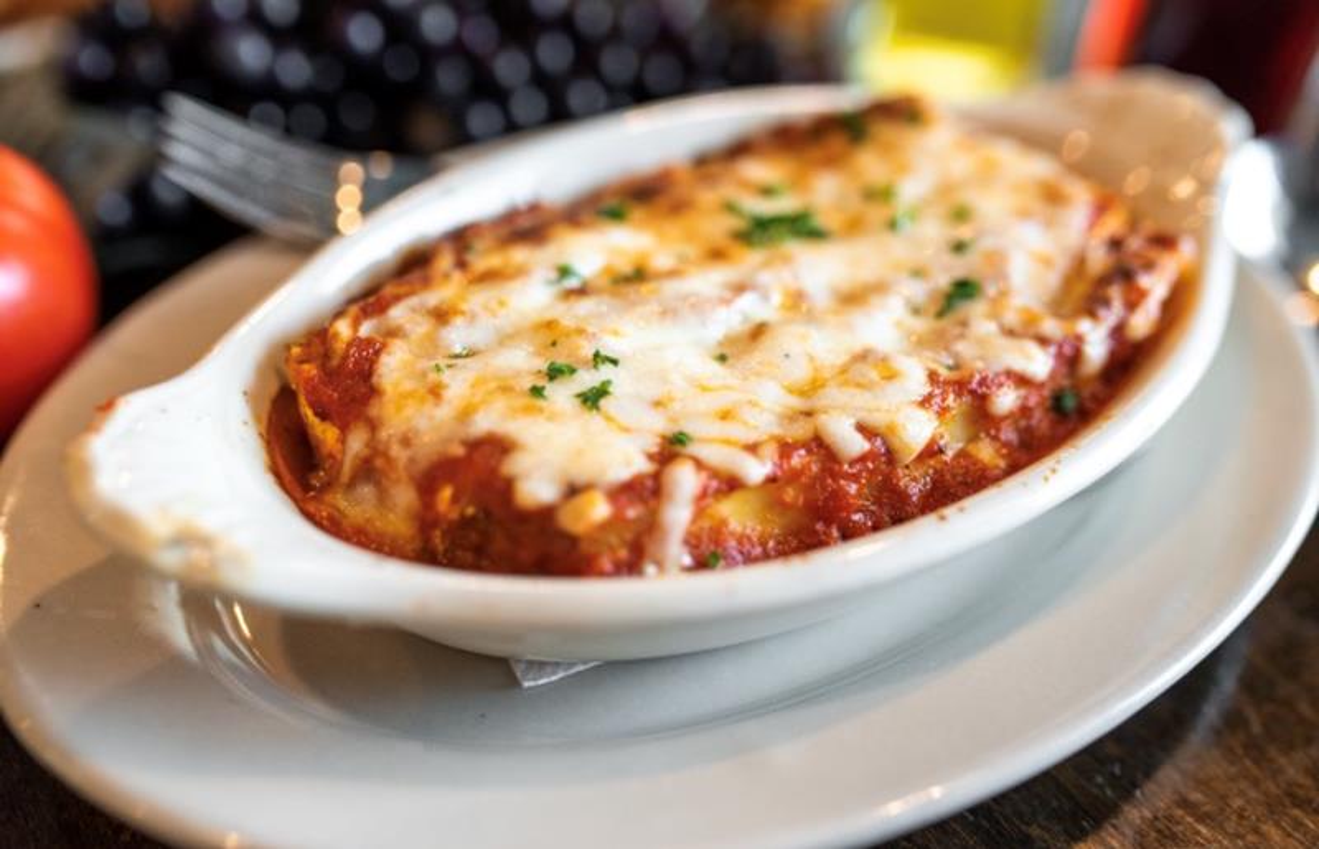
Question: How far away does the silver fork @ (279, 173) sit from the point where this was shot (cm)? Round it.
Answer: 44 centimetres from the camera.

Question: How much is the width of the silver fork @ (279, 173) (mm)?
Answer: It's about 23 millimetres across.

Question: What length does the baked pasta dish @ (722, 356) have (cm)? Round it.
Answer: About 18 centimetres, I think.

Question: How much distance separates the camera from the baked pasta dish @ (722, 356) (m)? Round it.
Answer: Looks like 0.35 metres.

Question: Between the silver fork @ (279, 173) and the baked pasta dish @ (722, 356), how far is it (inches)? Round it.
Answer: They're about 6 inches apart.

